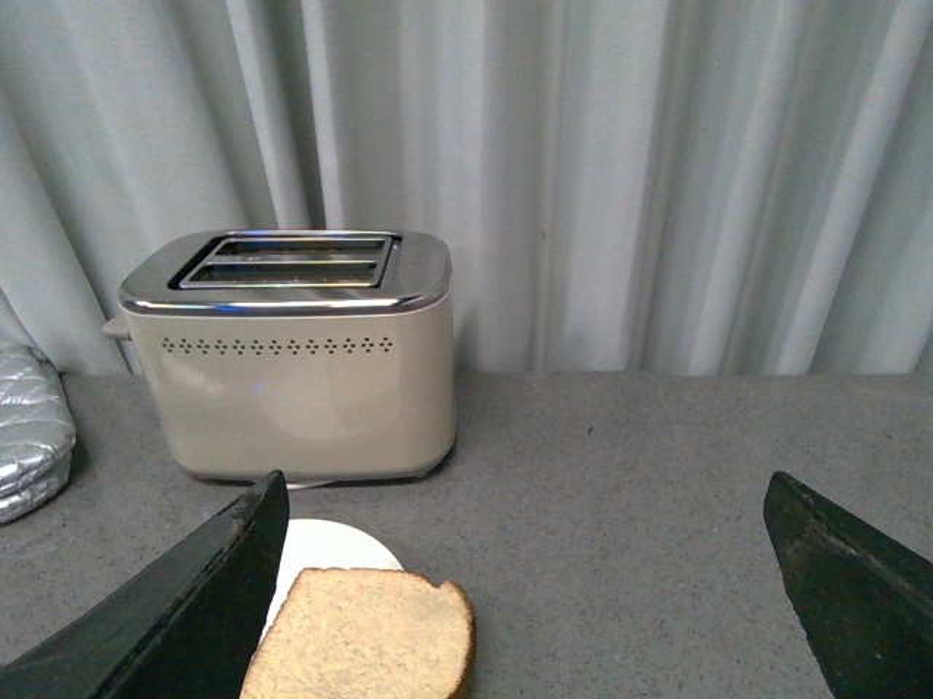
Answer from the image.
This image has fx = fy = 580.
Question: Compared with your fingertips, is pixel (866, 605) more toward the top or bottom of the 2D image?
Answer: Pixel (866, 605) is closer to the bottom edge than the fingertips.

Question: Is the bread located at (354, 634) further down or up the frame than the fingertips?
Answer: In the frame, the bread located at (354, 634) appears further down.

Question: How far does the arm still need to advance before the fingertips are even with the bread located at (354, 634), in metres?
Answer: 0.147 m ahead.

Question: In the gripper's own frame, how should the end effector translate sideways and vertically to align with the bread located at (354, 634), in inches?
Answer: Move 3.1 in left and 10.1 in down.

